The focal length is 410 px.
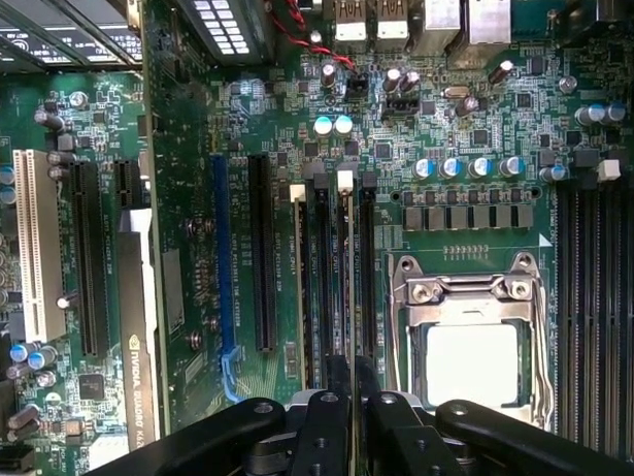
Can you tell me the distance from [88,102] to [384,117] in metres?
0.139

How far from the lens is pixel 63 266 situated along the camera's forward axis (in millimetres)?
190

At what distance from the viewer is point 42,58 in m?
0.176

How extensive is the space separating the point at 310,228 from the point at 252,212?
29 mm

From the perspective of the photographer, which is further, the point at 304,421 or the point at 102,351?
the point at 102,351

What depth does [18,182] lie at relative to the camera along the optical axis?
0.579 feet

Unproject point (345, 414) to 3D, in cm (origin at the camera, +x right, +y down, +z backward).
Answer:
(0.7, 4.4, -10.0)

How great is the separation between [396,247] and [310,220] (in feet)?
0.139

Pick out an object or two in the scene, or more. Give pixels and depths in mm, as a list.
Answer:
- processor socket [472, 343]: 187 mm
- motherboard [195, 197]: 155 mm

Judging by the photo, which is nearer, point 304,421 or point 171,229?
point 304,421

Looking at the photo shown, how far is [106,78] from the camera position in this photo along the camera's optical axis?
7.48 inches

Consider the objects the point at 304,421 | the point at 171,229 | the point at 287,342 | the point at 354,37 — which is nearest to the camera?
the point at 304,421

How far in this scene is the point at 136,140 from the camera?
7.52 inches

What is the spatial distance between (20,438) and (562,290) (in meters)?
0.268

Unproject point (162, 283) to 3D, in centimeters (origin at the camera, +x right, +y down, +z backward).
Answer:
(-4.7, 1.4, -12.3)

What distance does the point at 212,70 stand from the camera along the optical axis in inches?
7.48

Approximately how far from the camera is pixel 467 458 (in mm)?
93

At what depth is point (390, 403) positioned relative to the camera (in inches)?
4.25
